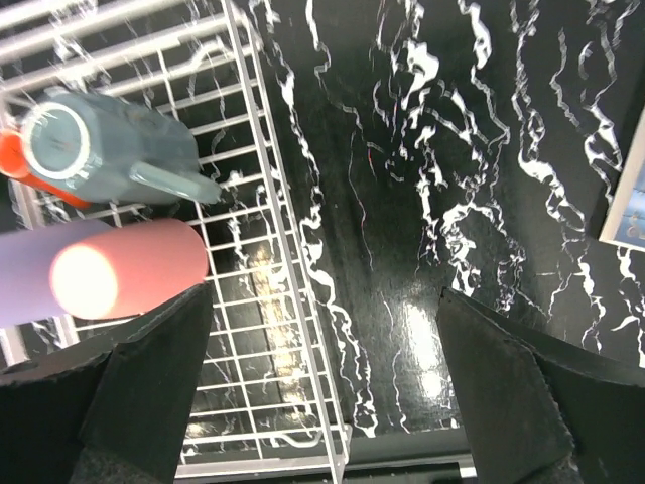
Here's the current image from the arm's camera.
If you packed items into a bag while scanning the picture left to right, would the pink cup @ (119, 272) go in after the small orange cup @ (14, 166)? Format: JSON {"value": "yes"}
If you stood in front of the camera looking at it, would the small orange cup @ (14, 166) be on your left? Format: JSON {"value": "no"}
